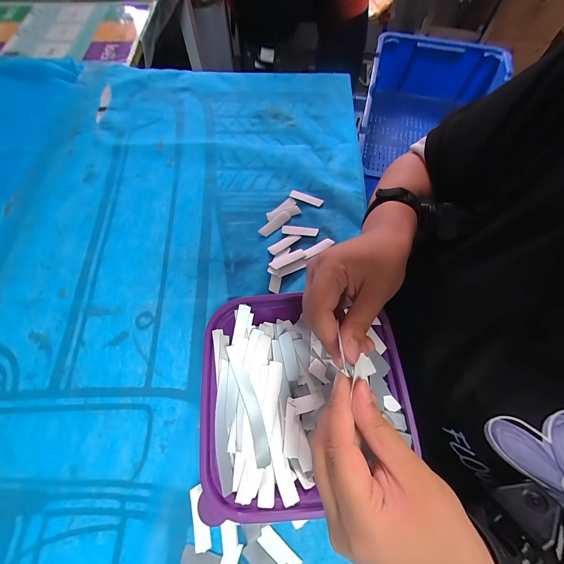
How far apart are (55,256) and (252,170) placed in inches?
11.28

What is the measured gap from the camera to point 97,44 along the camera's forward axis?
509 millimetres

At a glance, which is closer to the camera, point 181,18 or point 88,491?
point 88,491

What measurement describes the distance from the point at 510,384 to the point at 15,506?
1.443 feet

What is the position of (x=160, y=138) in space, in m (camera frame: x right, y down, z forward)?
(-0.190, -0.224, 0.410)

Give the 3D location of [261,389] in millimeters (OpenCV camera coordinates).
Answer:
(-19, 101, 245)

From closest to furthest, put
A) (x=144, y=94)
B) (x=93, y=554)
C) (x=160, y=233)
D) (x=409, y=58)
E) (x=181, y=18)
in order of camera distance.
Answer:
(x=93, y=554) → (x=160, y=233) → (x=144, y=94) → (x=181, y=18) → (x=409, y=58)

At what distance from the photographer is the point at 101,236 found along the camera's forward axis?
350 millimetres

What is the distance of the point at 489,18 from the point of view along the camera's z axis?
5.013ft

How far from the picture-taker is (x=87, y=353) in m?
0.291

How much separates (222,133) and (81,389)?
0.399 m

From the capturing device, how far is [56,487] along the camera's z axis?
0.246 metres

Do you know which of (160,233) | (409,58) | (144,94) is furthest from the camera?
(409,58)

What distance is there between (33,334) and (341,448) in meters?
0.356

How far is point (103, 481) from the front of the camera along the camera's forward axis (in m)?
0.247

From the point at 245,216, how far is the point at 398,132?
3.250ft

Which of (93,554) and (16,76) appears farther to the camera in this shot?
(16,76)

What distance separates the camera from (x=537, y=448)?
17.6 cm

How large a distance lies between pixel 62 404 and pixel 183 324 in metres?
0.142

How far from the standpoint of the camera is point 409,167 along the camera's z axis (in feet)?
1.036

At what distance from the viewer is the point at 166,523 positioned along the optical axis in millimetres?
231

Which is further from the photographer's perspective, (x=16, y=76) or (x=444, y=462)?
(x=16, y=76)

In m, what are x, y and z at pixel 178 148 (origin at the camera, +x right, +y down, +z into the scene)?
(-0.162, -0.207, 0.408)
